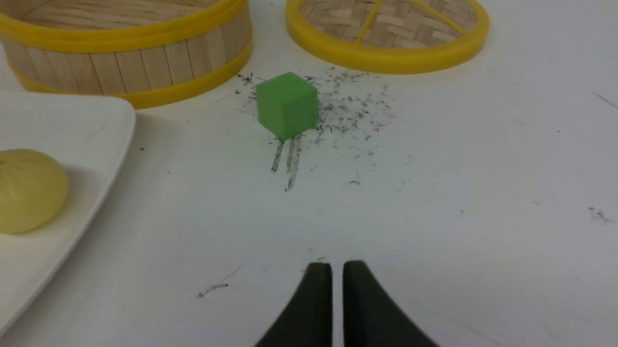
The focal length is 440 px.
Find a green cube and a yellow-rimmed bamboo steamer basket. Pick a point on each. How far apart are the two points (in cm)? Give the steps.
Green cube: at (286, 94), depth ≈ 32.0 cm
Yellow-rimmed bamboo steamer basket: at (148, 52), depth ≈ 33.2 cm
Gap across the image ≈ 11.0 cm
Depth gap = 33.2 − 32.0 = 1.2 cm
Straight-line distance = √(gap across the image² + depth gap²) = √(11.0² + 1.2²) = 11.1 cm
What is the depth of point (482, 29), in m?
0.447
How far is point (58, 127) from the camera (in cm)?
32.4
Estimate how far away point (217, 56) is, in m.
0.372
